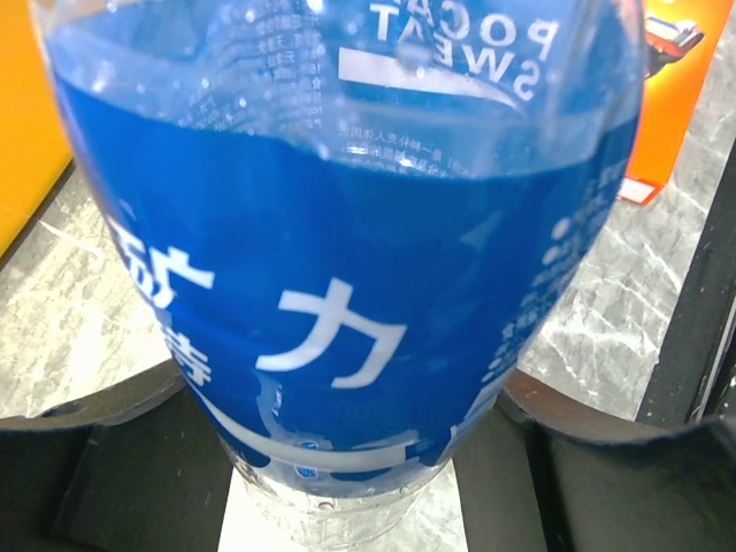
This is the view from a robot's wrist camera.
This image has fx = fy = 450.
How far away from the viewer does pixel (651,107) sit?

10.5 inches

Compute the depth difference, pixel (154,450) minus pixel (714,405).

-6.1 inches

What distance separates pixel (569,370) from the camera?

9.7 inches

